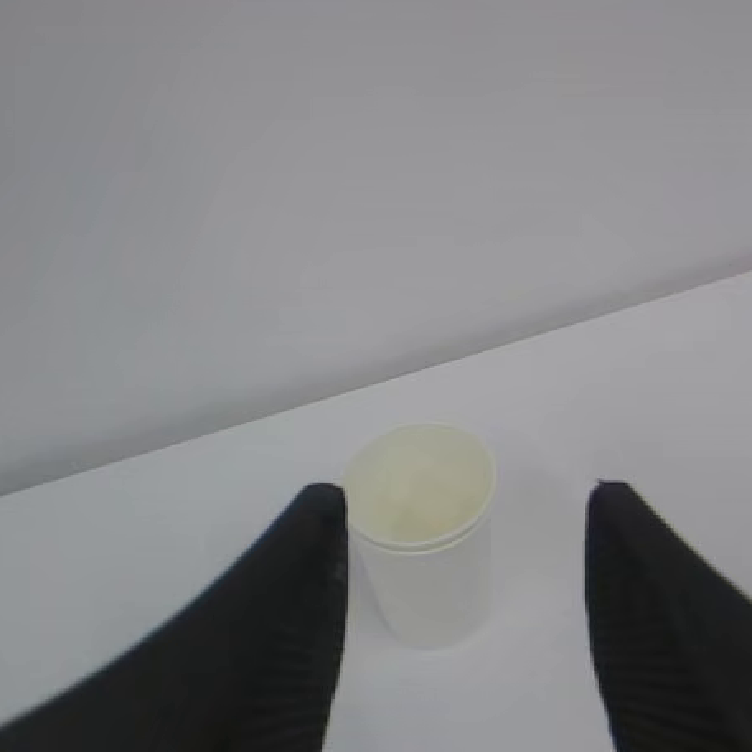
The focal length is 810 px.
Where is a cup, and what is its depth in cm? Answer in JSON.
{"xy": [421, 484], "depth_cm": 38.1}
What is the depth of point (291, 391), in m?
0.55
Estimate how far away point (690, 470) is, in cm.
45.7
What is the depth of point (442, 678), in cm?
36.8
